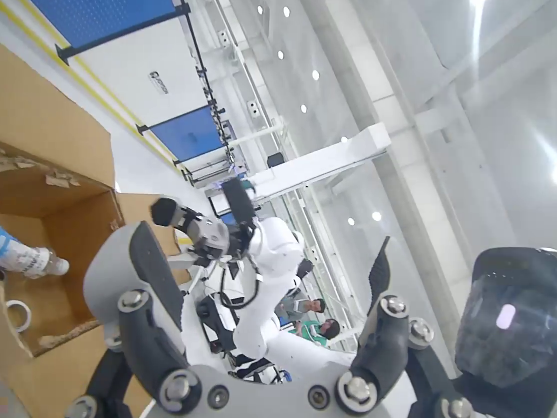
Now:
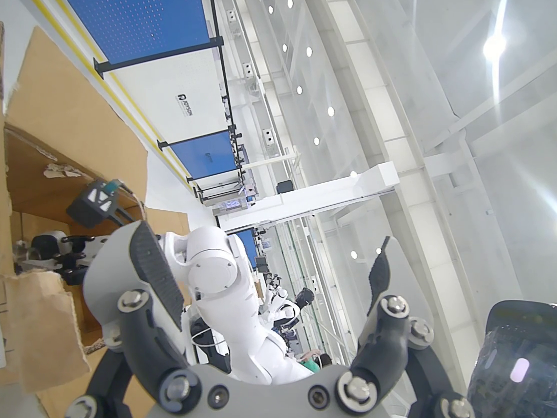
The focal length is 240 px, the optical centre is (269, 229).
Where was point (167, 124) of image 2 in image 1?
[144, 107]
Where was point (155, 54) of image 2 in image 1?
[120, 31]
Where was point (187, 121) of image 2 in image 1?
[164, 101]
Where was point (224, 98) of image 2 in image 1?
[200, 72]
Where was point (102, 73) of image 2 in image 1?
[66, 59]
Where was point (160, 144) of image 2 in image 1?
[140, 129]
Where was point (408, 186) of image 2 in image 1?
[400, 146]
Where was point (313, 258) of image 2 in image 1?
[311, 228]
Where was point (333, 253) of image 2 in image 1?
[330, 222]
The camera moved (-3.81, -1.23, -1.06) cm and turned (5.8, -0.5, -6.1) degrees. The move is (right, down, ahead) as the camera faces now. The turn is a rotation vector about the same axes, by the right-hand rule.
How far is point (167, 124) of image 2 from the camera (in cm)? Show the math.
Match in image 1: (144, 107)
Lens distortion: small
Without the rotation = (144, 107) rotated by (-5.8, 0.5, 6.1) degrees = (164, 125)
Parallax in x = 164 − 167 = -3 px, too small to triangulate
Estimated depth ≈ 298.8 cm
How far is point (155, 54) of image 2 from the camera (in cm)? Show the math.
Match in image 1: (120, 31)
Lens distortion: too large to triangulate
Estimated depth ≈ 208.5 cm
